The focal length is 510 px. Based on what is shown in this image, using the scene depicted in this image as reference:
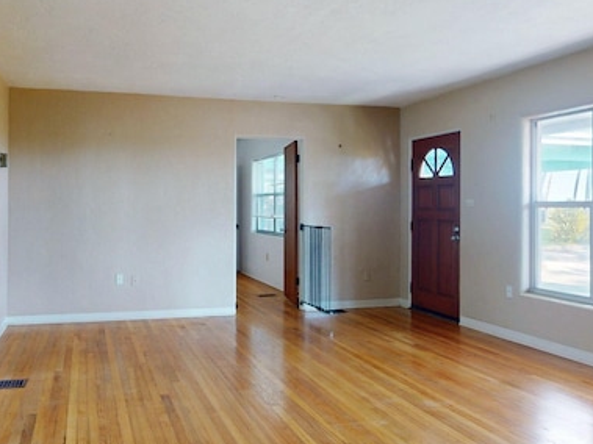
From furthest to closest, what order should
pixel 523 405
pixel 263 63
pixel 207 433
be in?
1. pixel 263 63
2. pixel 523 405
3. pixel 207 433

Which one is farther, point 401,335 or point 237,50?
point 401,335

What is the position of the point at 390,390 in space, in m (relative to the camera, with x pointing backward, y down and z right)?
(-3.68, 1.15, 0.62)

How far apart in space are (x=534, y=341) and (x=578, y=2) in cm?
296

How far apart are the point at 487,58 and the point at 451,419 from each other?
9.75ft

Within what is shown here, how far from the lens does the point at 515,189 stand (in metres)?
5.16

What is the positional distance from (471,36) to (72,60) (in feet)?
10.4

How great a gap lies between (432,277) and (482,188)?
1.33 metres

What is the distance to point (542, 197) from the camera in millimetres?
5001

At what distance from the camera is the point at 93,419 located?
294cm

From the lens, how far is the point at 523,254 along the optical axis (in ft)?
16.7

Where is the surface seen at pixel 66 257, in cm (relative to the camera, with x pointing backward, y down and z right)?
(-529, 38, -248)

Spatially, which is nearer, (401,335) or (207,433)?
(207,433)

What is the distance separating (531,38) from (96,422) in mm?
3994

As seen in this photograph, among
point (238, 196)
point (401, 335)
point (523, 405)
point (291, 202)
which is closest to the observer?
point (523, 405)

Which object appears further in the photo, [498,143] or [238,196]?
[238,196]

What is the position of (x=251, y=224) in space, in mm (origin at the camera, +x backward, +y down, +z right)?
(-9447, 34, -872)

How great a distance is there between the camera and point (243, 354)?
4.42 m

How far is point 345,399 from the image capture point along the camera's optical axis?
346 cm

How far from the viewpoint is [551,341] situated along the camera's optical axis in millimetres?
4805

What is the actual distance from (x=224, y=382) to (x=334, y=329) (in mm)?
1983

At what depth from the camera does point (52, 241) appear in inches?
206

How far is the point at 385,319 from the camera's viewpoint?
598 centimetres
